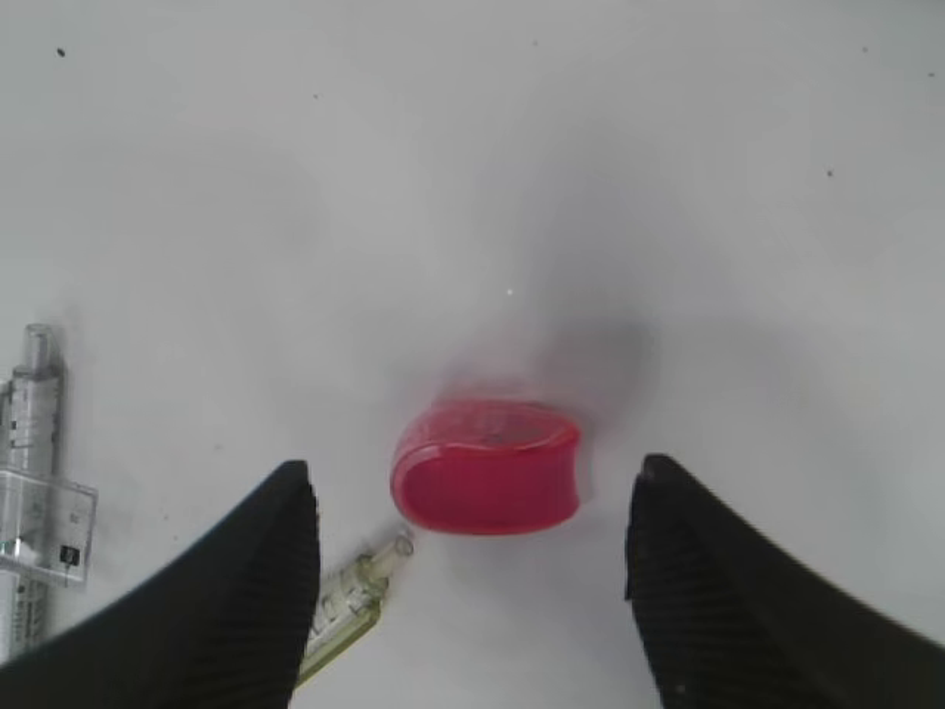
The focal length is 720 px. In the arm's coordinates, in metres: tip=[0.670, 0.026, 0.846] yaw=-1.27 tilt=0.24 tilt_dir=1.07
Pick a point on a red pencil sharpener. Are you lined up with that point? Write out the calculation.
Red pencil sharpener: at (488, 470)
Spot straight below the gripper: (502, 373)
Gap right in the picture ~ 0.000 m
Gap up in the picture ~ -0.009 m
Picture right, in the arm's axes = (cos(yaw), sin(yaw)) = (cos(-1.27), sin(-1.27)) = (0.296, -0.955)
Picture up, in the arm's axes = (-sin(yaw), cos(yaw)) = (0.955, 0.296)
Move = gap right * picture right + gap up * picture up = 0.000 * (0.296, -0.955) + (-0.009) * (0.955, 0.296) = (-0.009, -0.003) m
New position = tip + move = (0.670, 0.026) + (-0.009, -0.003) = (0.661, 0.023) m
Distance to move = sqrt((-0.009)**2 + (-0.003)**2) = 0.009 m
Lined up (within 0.02 m)? 0.009 < 0.02, so yes
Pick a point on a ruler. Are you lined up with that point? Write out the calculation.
Ruler: at (39, 525)
Spot straight below the gripper: (502, 373)
Gap right in the picture ~ -0.118 m
Gap up in the picture ~ -0.042 m
Picture right, in the arm's axes = (cos(yaw), sin(yaw)) = (cos(-1.27), sin(-1.27)) = (0.296, -0.955)
Picture up, in the arm's axes = (-sin(yaw), cos(yaw)) = (0.955, 0.296)
Move = gap right * picture right + gap up * picture up = -0.118 * (0.296, -0.955) + (-0.042) * (0.955, 0.296) = (-0.075, 0.100) m
New position = tip + move = (0.670, 0.026) + (-0.075, 0.100) = (0.595, 0.126) m
Distance to move = sqrt((-0.075)**2 + 0.100**2) = 0.125 m
Lined up (within 0.02 m)? 0.125 >= 0.02, so no
